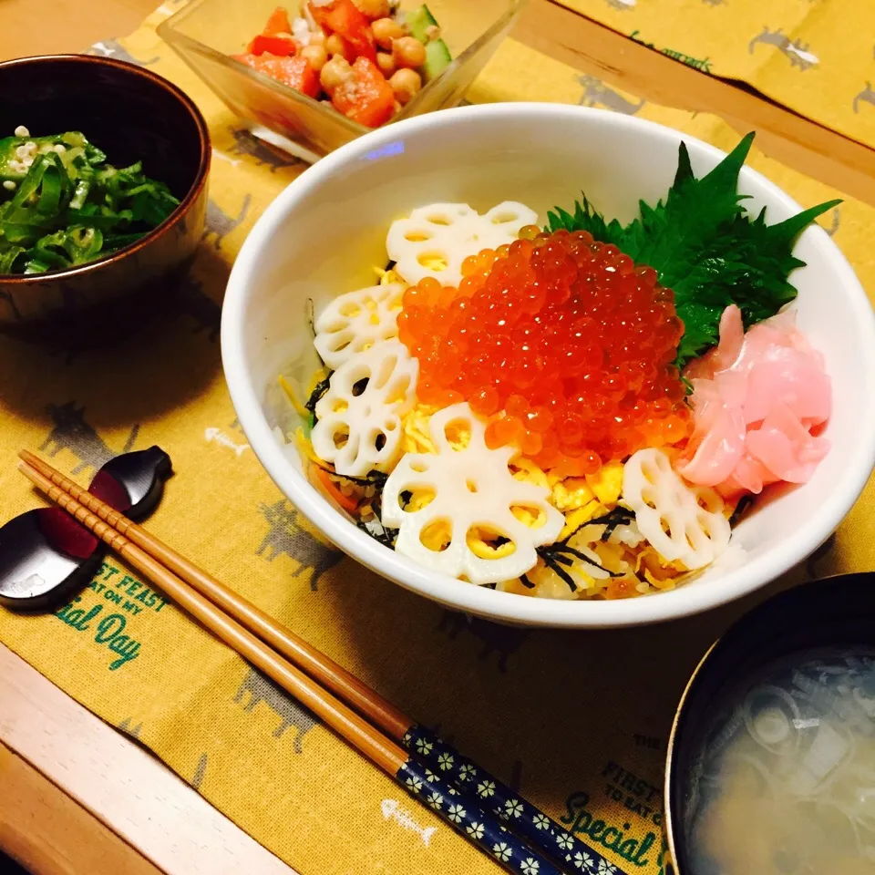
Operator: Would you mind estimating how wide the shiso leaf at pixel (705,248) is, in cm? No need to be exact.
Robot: 6 centimeters
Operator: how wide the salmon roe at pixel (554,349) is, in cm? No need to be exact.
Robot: 7 centimeters
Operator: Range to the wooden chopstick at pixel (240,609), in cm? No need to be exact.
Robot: 31 centimeters
